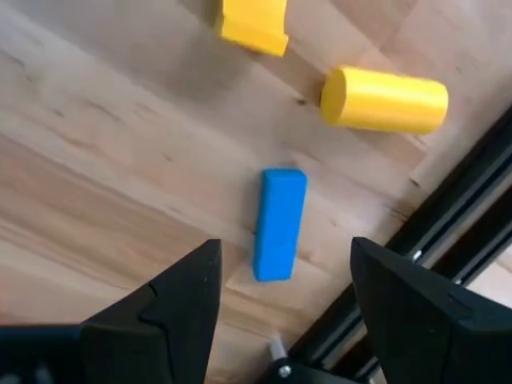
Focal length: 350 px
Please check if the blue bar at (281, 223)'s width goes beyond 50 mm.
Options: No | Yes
No
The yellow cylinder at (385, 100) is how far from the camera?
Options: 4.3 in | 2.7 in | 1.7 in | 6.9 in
6.9 in
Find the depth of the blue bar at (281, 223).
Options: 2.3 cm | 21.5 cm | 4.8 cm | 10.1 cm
21.5 cm
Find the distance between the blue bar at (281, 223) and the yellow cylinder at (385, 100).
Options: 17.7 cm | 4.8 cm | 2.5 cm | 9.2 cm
9.2 cm
